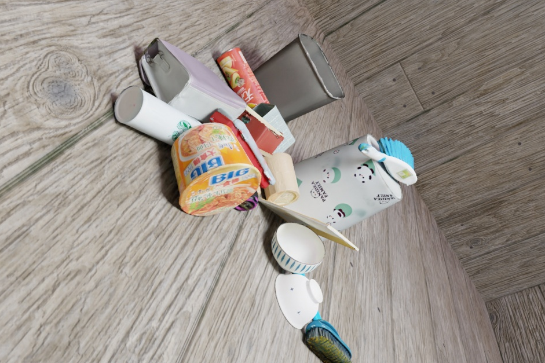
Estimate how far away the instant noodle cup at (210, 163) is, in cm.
94.5
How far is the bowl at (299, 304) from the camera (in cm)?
110.3
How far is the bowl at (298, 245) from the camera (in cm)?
114.1
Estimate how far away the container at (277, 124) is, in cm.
130.7
